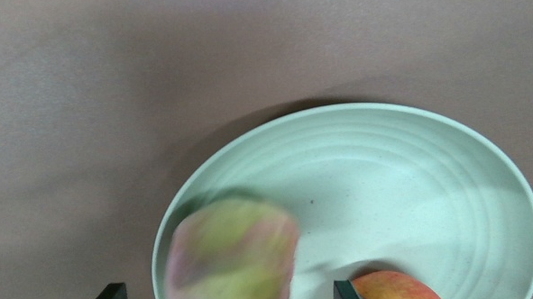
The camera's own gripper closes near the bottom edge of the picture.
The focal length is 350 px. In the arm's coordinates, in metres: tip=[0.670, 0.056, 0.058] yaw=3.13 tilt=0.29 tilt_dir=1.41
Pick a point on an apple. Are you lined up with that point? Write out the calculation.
Apple: at (232, 250)
Going straight down, the gripper lands at: (230, 288)
Gap right in the picture: about 0.001 m
Gap up in the picture: about 0.018 m
Picture right, in the arm's axes = (cos(yaw), sin(yaw)) = (cos(3.13), sin(3.13)) = (-1.000, 0.012)
Picture up, in the arm's axes = (-sin(yaw), cos(yaw)) = (-0.012, -1.000)
Move = gap right * picture right + gap up * picture up = 0.001 * (-1.000, 0.012) + 0.018 * (-0.012, -1.000) = (-0.001, -0.018) m
Goal = tip + move = (0.670, 0.056) + (-0.001, -0.018) = (0.669, 0.038) m
Distance to move = sqrt((-0.001)^2 + (-0.018)^2) = 0.018 m
Lined up (within 0.02 m)? 0.018 < 0.02, so yes
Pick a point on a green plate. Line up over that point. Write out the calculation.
Green plate: at (390, 186)
Going straight down, the gripper lands at: (230, 288)
Gap right in the picture: about 0.088 m
Gap up in the picture: about 0.027 m
Picture right, in the arm's axes = (cos(yaw), sin(yaw)) = (cos(3.13), sin(3.13)) = (-1.000, 0.012)
Picture up, in the arm's axes = (-sin(yaw), cos(yaw)) = (-0.012, -1.000)
Move = gap right * picture right + gap up * picture up = 0.088 * (-1.000, 0.012) + 0.027 * (-0.012, -1.000) = (-0.088, -0.026) m
Goal = tip + move = (0.670, 0.056) + (-0.088, -0.026) = (0.582, 0.030) m
Distance to move = sqrt((-0.088)^2 + (-0.026)^2) = 0.092 m
Lined up to begin with (within 0.02 m)? 0.092 >= 0.02, so no
